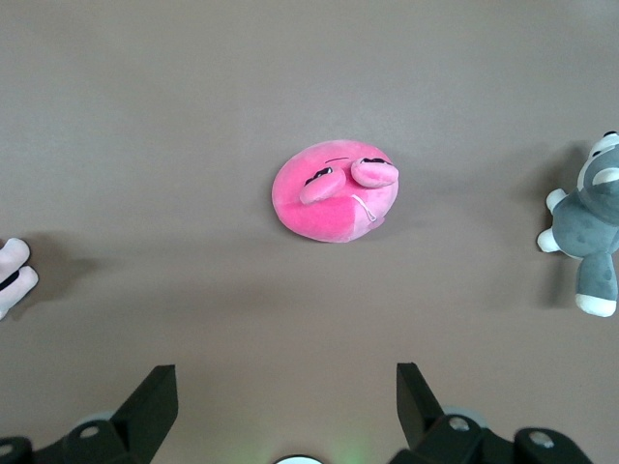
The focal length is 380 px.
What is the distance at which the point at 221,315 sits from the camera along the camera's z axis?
0.674 metres

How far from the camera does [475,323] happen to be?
0.683 m

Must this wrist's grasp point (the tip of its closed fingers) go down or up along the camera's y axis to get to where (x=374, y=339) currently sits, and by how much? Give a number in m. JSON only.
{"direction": "down", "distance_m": 0.135}

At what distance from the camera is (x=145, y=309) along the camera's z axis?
26.37 inches

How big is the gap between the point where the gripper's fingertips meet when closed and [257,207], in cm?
49.9

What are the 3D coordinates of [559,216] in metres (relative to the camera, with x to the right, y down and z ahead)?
(0.407, -0.029, 0.610)

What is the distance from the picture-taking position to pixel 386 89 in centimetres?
61.8

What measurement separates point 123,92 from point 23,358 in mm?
515

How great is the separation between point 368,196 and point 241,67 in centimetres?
30.8

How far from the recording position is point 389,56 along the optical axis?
2.003ft

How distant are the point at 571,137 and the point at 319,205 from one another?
0.461 meters

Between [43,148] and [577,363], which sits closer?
[43,148]

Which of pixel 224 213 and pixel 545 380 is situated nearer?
pixel 224 213

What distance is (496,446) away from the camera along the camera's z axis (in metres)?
0.102

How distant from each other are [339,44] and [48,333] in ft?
2.359

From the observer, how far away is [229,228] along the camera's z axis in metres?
0.650

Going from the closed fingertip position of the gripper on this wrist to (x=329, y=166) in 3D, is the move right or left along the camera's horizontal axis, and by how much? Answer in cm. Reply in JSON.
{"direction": "right", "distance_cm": 3.6}

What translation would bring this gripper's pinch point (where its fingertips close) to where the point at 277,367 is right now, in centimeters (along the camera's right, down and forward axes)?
(-5.4, 18.9, 52.7)

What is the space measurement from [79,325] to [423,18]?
0.795 metres

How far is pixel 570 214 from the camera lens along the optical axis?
0.590 m

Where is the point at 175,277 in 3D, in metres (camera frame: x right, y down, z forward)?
(-0.242, 0.079, 0.662)

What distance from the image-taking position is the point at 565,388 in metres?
0.706

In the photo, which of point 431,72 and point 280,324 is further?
point 280,324

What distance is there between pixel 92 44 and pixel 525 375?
957mm

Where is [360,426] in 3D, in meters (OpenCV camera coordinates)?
(0.092, 0.370, 0.712)
